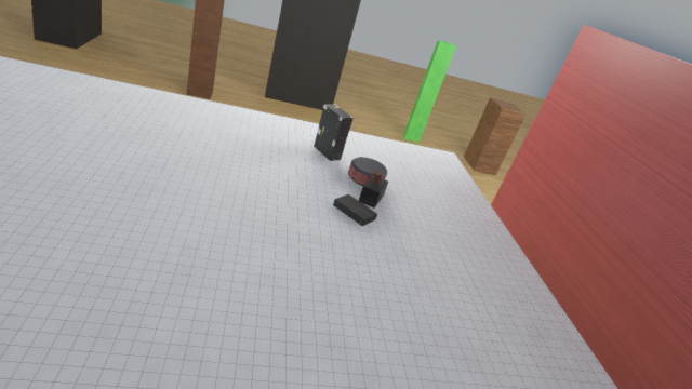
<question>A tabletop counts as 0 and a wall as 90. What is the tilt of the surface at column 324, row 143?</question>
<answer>Roughly 90°.</answer>
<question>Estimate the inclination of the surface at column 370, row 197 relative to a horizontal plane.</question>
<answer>Roughly 90°.</answer>
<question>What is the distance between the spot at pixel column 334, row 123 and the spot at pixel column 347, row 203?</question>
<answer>Roughly 22.9 centimetres.</answer>
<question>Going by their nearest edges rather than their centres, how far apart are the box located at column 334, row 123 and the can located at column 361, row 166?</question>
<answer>Roughly 4.4 centimetres.</answer>
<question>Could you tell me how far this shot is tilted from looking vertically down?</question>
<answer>Roughly 61°.</answer>
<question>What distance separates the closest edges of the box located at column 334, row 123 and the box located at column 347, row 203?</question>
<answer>Roughly 16.3 centimetres.</answer>
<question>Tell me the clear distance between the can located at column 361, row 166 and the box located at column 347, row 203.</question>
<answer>Roughly 8.0 centimetres.</answer>
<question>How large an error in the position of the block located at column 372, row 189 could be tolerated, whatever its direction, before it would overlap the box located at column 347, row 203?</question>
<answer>Roughly 2.2 centimetres.</answer>
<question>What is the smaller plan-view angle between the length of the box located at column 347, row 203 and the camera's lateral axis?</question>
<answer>Roughly 41°.</answer>
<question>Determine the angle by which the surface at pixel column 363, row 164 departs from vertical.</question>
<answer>Roughly 89°.</answer>
